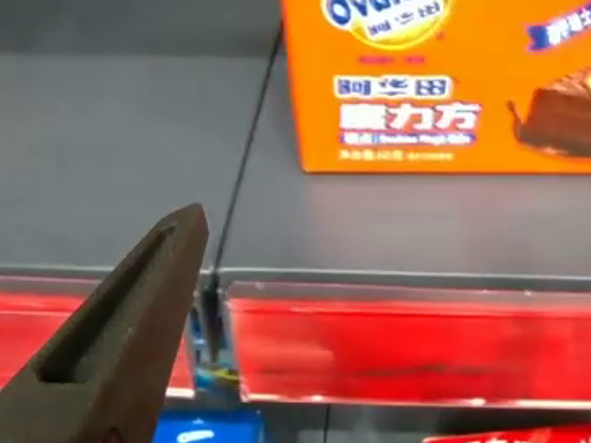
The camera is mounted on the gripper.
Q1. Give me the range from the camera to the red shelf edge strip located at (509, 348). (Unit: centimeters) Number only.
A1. 17.3

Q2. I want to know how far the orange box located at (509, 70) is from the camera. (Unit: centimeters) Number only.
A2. 16.8

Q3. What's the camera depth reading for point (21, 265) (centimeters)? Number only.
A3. 20.5

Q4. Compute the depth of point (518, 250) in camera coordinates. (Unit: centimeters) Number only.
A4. 17.8

